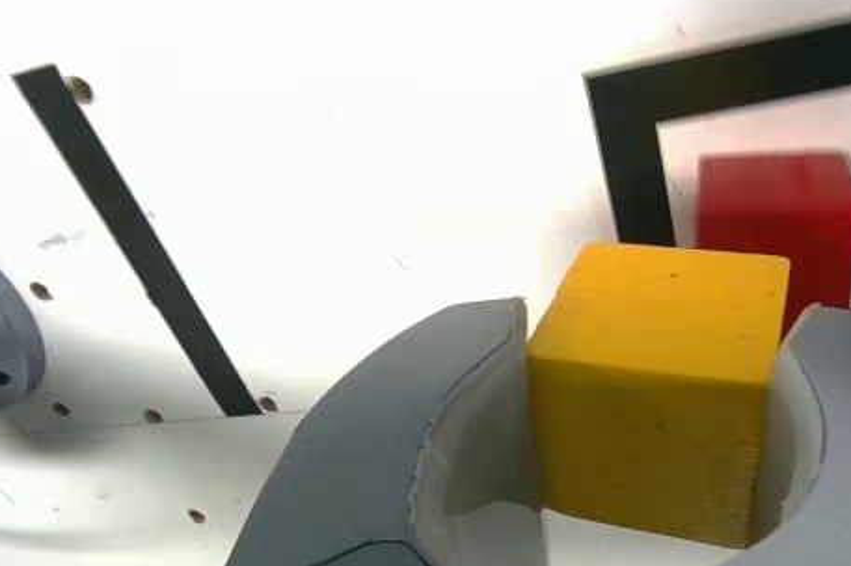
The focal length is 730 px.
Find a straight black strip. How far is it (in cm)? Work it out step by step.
Pixel: (136, 242)
Endpoints: (33, 69), (248, 414)
Size in the image = √((248 − 33)² + (414 − 69)²) = 407 px
True size ≈ 14.9 cm
Depth = focal length × true size / size in the image = 730 × 14.9 / 407 = 26.7 cm
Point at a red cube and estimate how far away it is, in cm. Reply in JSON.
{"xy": [784, 228], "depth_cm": 18.0}
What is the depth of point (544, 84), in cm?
21.1
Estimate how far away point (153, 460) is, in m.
0.355
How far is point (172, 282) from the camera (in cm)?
28.4
